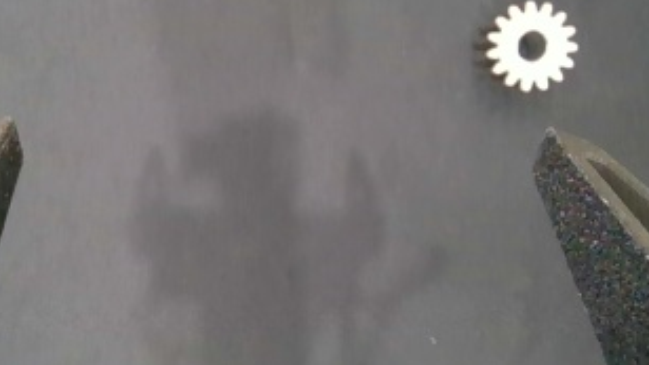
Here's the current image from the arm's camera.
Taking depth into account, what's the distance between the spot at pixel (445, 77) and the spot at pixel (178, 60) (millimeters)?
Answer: That's roughly 141 millimeters.
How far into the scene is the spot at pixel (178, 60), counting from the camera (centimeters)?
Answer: The camera is 35.5 centimeters from the spot at pixel (178, 60).
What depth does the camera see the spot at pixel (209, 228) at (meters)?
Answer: Close to 0.367 meters.
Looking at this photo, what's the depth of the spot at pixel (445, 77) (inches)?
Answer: Roughly 14.6 inches.
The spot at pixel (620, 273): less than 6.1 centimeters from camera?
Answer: No.
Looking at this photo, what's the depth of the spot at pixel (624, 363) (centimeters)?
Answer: 10.5 centimeters or so.
